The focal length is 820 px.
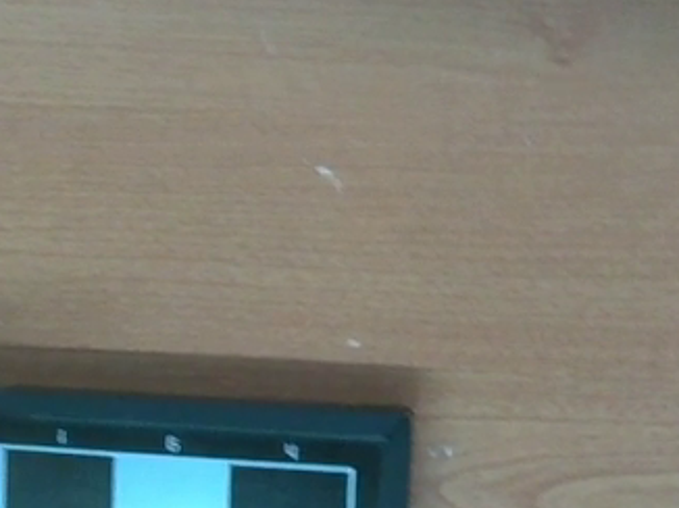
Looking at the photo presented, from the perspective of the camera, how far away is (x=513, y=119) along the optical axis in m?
0.223

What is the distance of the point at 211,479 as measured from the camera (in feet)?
0.688

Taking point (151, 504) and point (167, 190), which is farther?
point (167, 190)

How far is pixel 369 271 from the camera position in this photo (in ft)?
0.737

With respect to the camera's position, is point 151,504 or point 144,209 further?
point 144,209

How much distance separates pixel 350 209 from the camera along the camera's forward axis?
0.741 ft

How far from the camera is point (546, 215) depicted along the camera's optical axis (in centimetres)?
22.1

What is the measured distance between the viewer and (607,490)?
21.6cm

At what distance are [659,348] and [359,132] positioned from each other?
9.8 centimetres

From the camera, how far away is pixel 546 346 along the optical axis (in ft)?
0.718

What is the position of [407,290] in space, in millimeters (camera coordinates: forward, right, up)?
(223, 18, -10)

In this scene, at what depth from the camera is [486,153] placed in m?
0.223

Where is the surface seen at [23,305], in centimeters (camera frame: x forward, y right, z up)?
(23.4, -9.2, -1.5)

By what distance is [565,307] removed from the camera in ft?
0.718

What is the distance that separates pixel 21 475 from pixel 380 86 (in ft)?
0.472

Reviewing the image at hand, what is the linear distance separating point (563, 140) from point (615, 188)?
0.061 ft

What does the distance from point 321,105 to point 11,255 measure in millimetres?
100

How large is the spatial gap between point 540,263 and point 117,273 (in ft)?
0.385

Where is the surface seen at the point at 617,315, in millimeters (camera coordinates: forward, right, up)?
(218, 73, -17)

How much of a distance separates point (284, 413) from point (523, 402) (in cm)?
6.5
